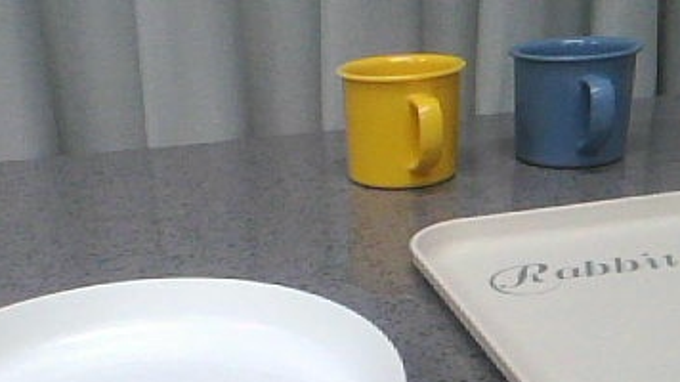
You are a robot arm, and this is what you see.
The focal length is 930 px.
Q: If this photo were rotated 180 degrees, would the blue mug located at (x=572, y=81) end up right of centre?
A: No
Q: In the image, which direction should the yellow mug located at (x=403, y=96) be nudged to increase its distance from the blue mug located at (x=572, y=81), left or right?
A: Left
